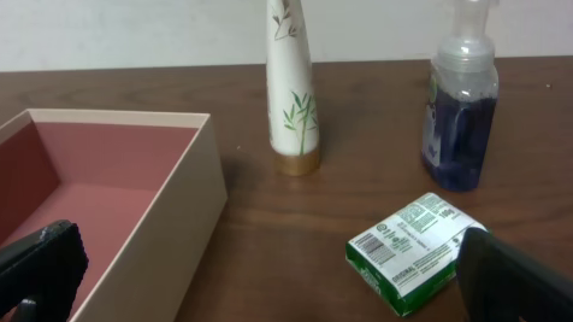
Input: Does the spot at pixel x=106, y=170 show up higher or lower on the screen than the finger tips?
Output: The spot at pixel x=106, y=170 is higher in the image.
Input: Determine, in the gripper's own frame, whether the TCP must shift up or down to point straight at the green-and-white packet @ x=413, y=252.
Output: You'd move down.
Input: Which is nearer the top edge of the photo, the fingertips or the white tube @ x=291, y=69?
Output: The white tube @ x=291, y=69 is closer to the top edge than the fingertips.
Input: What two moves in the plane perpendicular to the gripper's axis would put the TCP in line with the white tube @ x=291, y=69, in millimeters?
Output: Aligning the claw with the white tube @ x=291, y=69 in the gripper's frame takes 21 millimeters to the right and 32 millimeters down.
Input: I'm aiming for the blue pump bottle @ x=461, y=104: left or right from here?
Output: For the blue pump bottle @ x=461, y=104, it's right.
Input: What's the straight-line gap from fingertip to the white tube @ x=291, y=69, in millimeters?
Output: Around 250 millimeters, I'd say.
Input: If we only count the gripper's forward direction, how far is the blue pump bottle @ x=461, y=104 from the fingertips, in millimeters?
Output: 207 millimeters forward.
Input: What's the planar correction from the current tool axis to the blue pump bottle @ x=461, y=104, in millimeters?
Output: Shift 151 millimeters to the right and 47 millimeters down.
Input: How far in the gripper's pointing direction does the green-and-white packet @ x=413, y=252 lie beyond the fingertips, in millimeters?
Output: 127 millimeters or so.
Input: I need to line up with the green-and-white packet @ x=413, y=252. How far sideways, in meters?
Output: 0.098 meters to the right or so.
